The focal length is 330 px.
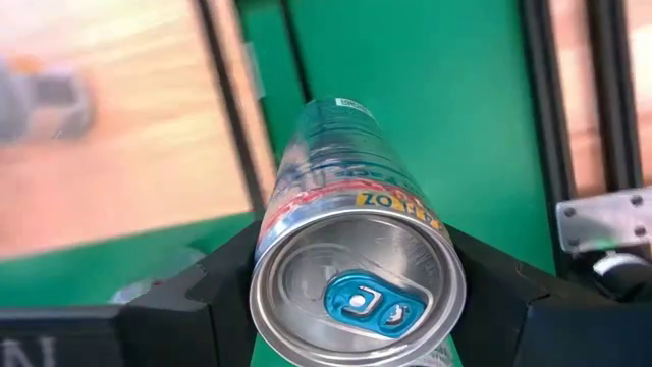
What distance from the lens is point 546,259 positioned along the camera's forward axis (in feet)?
1.151

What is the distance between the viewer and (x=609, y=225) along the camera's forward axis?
12.33 inches

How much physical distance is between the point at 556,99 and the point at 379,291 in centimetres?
32.1

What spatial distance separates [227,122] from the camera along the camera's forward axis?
9.30 inches

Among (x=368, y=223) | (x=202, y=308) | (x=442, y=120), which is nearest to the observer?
(x=202, y=308)

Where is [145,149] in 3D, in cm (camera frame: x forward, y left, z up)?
(25.5, 13.8, 2.6)

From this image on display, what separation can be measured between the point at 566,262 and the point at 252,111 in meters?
0.342

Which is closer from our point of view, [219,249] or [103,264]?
[219,249]

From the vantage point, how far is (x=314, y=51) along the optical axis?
0.356m

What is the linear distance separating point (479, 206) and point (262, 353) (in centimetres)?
33.6

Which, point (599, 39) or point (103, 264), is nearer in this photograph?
point (599, 39)

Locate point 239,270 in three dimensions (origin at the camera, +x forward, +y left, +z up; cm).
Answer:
(7.1, 1.8, -1.9)

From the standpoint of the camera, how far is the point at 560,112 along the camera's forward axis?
30.7cm

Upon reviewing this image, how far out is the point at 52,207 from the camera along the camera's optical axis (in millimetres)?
285

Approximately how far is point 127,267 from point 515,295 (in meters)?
0.518

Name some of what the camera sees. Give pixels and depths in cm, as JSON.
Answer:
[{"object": "slim blue-tabbed can", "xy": [351, 256], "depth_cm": 8.0}]

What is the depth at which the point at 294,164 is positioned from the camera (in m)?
0.107

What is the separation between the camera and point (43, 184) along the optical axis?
28.2 centimetres
